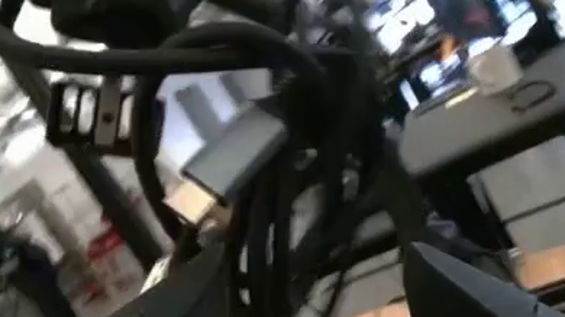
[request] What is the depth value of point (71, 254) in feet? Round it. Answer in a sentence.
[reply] From the lens, point (71, 254) is about 19 feet away.
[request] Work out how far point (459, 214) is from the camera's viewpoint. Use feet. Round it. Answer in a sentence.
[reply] The camera is separated from point (459, 214) by 3 feet.
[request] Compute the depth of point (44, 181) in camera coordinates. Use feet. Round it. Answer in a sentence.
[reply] The camera sees point (44, 181) at a depth of 18 feet.
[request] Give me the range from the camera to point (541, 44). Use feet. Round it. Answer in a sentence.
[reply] In this image, the depth of point (541, 44) is roughly 4 feet.
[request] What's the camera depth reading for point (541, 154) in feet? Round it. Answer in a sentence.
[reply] From the lens, point (541, 154) is about 10 feet away.
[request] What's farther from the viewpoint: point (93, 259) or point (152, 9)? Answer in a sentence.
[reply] Of point (93, 259) and point (152, 9), the one sitting further away is point (93, 259).
